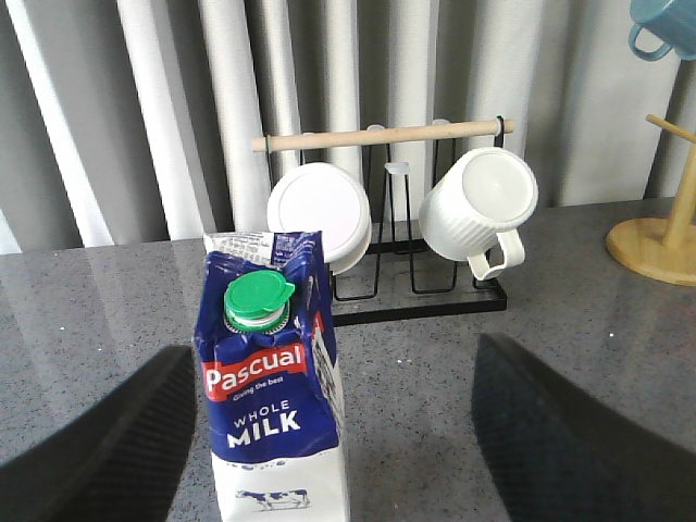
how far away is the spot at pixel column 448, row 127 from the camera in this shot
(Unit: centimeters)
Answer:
I'd say 49.7 centimeters.
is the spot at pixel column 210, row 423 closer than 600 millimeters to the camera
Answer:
Yes.
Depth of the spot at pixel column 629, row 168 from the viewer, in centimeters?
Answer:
Somewhere near 68.3 centimeters.
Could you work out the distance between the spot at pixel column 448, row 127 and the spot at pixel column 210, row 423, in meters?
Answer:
0.346 meters
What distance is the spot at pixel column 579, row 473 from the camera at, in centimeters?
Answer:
It's roughly 7.4 centimeters from the lens.
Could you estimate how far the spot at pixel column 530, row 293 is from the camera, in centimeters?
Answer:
Estimated at 56.0 centimeters.
